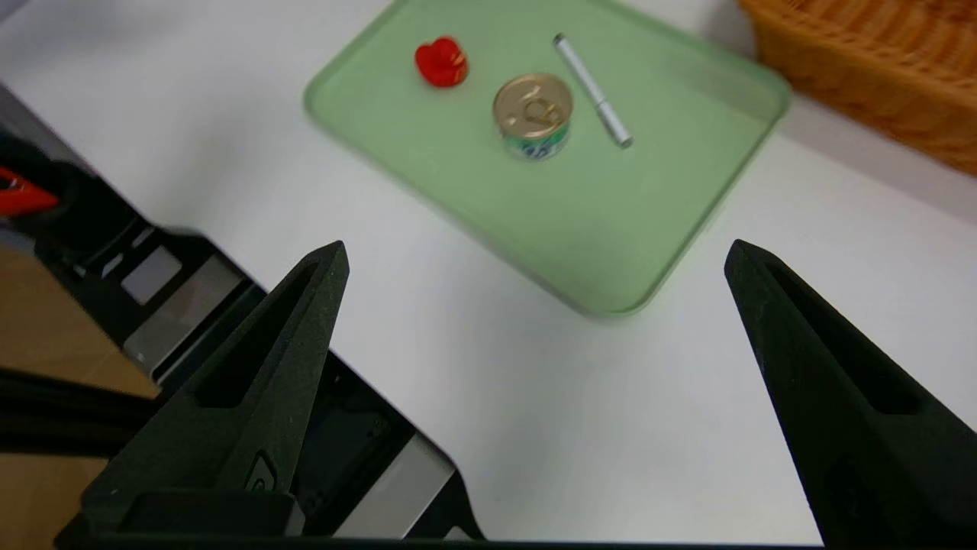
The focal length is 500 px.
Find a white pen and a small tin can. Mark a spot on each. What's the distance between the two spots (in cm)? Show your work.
White pen: at (605, 111), depth ~ 42.9 cm
Small tin can: at (534, 100), depth ~ 40.9 cm
Difference in the image plane ~ 6.3 cm
Depth difference = 42.9 - 40.9 = 2.0 cm
Distance = sqrt(difference in the image plane**2 + depth difference**2) = sqrt(6.3**2 + 2.0**2) = 6.6 cm
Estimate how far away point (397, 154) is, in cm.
44.5
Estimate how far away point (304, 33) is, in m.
0.513
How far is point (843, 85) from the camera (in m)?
0.379
